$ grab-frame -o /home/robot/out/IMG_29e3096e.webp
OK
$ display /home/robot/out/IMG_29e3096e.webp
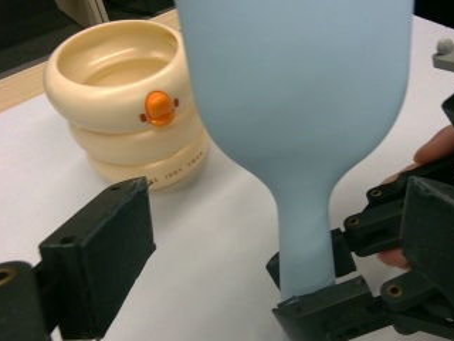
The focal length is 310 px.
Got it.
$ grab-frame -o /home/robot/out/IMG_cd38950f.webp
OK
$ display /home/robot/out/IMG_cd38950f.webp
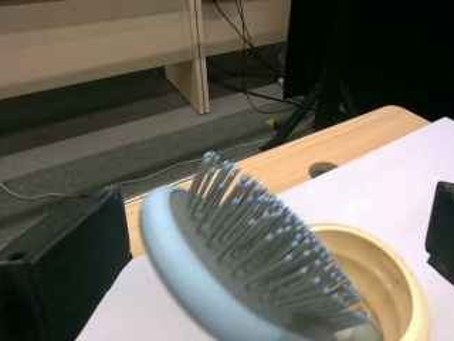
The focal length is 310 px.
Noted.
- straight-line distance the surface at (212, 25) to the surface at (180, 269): 160 centimeters.
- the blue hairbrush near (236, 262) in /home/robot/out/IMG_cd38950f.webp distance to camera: 9 centimeters.
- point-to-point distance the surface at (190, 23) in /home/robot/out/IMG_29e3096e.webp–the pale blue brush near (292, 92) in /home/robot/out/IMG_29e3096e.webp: 4 centimeters.
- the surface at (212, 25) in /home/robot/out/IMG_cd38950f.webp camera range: 151 centimeters.
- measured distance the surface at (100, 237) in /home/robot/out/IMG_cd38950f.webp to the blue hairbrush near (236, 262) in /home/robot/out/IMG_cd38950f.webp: 4 centimeters.
